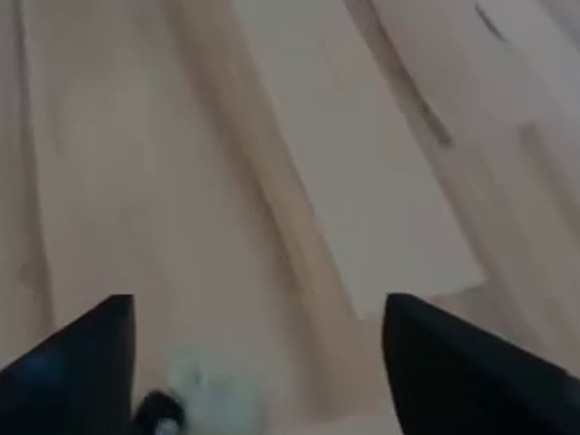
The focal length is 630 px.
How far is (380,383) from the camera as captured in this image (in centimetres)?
18.5

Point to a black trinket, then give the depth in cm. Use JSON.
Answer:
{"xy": [153, 422], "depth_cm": 16.9}

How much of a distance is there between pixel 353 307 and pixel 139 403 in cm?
7.1

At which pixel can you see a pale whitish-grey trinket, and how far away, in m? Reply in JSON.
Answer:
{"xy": [220, 407], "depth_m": 0.166}

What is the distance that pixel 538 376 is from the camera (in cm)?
7.8

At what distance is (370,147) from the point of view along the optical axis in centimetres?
23.0

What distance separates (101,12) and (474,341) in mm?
244

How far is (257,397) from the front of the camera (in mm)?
182

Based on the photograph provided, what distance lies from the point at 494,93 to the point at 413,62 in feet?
0.104

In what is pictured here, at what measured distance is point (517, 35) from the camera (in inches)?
10.03

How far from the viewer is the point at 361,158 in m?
0.227

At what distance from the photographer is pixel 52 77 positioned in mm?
256

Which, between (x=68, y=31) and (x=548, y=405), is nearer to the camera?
(x=548, y=405)

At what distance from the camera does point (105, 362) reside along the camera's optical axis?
0.081 m

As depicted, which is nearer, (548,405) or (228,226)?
(548,405)

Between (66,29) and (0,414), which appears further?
(66,29)

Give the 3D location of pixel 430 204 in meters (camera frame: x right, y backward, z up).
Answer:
(0.045, -0.216, 0.004)

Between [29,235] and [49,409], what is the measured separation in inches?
6.55

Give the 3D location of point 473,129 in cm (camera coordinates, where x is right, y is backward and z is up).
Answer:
(6.3, -23.2, 3.1)
